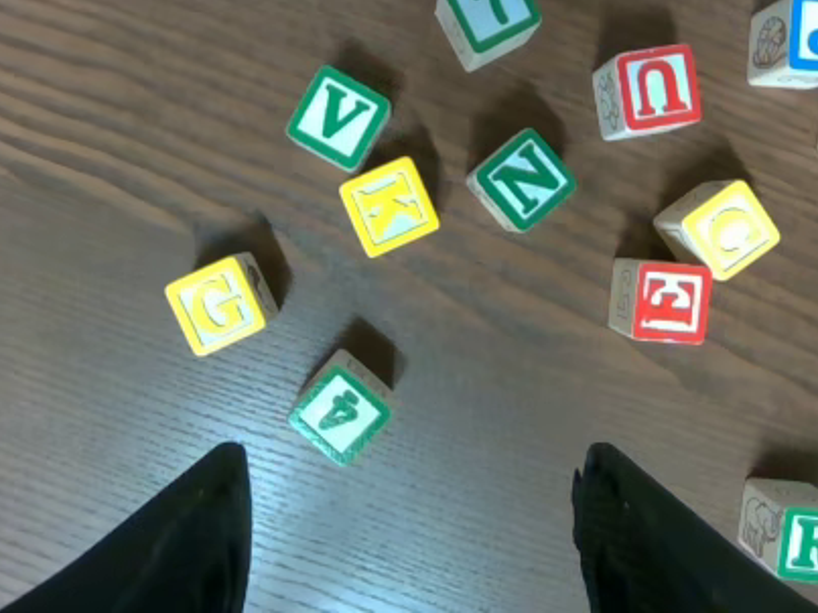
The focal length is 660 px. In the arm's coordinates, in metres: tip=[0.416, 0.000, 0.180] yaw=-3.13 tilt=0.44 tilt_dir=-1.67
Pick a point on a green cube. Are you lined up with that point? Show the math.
Green cube: pixel (344, 413)
Where the gripper would land: (383, 321)
Gap right in the picture ≈ -0.015 m
Gap up in the picture ≈ -0.032 m
Picture right, in the arm's axes = (cos(yaw), sin(yaw)) = (cos(-3.13), sin(-3.13)) = (-1.000, -0.012)
Picture up, in the arm's axes = (-sin(yaw), cos(yaw)) = (0.012, -1.000)
Move = gap right · picture right + gap up · picture up = -0.015 · (-1.000, -0.012) + (-0.032) · (0.012, -1.000) = (0.015, 0.032) m
Target = tip + move = (0.416, 0.000) + (0.015, 0.032) = (0.431, 0.032) m
Distance to move = √(0.015² + 0.032²) = 0.035 m
Lined up (within 0.02 m)? 0.035 ≥ 0.02, so no
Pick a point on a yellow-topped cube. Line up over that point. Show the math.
Yellow-topped cube: pixel (717, 228)
Where the gripper would land: (383, 321)
Gap right in the picture ≈ 0.128 m
Gap up in the picture ≈ 0.040 m
Picture right, in the arm's axes = (cos(yaw), sin(yaw)) = (cos(-3.13), sin(-3.13)) = (-1.000, -0.012)
Picture up, in the arm's axes = (-sin(yaw), cos(yaw)) = (0.012, -1.000)
Move = gap right · picture right + gap up · picture up = 0.128 · (-1.000, -0.012) + 0.040 · (0.012, -1.000) = (-0.128, -0.042) m
Target = tip + move = (0.416, 0.000) + (-0.128, -0.042) = (0.288, -0.042) m
Distance to move = √((-0.128)² + (-0.042)²) = 0.135 m
Lined up to begin with (within 0.02 m)? 0.135 ≥ 0.02, so no
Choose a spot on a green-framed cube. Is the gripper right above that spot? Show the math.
Green-framed cube: pixel (344, 114)
Where the gripper would land: (383, 321)
Gap right in the picture ≈ -0.015 m
Gap up in the picture ≈ 0.081 m
Picture right, in the arm's axes = (cos(yaw), sin(yaw)) = (cos(-3.13), sin(-3.13)) = (-1.000, -0.012)
Picture up, in the arm's axes = (-sin(yaw), cos(yaw)) = (0.012, -1.000)
Move = gap right · picture right + gap up · picture up = -0.015 · (-1.000, -0.012) + 0.081 · (0.012, -1.000) = (0.016, -0.081) m
Target = tip + move = (0.416, 0.000) + (0.016, -0.081) = (0.432, -0.081) m
Distance to move = √(0.016² + (-0.081)²) = 0.083 m
Lined up (within 0.02 m)? 0.083 ≥ 0.02, so no
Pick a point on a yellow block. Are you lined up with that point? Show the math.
Yellow block: pixel (384, 195)
Where the gripper would land: (383, 321)
Gap right in the picture ≈ 0.000 m
Gap up in the picture ≈ 0.051 m
Picture right, in the arm's axes = (cos(yaw), sin(yaw)) = (cos(-3.13), sin(-3.13)) = (-1.000, -0.012)
Picture up, in the arm's axes = (-sin(yaw), cos(yaw)) = (0.012, -1.000)
Move = gap right · picture right + gap up · picture up = 0.000 · (-1.000, -0.012) + 0.051 · (0.012, -1.000) = (0.001, -0.051) m
Target = tip + move = (0.416, 0.000) + (0.001, -0.051) = (0.417, -0.051) m
Distance to move = √(0.001² + (-0.051)²) = 0.051 m
Lined up (within 0.02 m)? 0.051 ≥ 0.02, so no
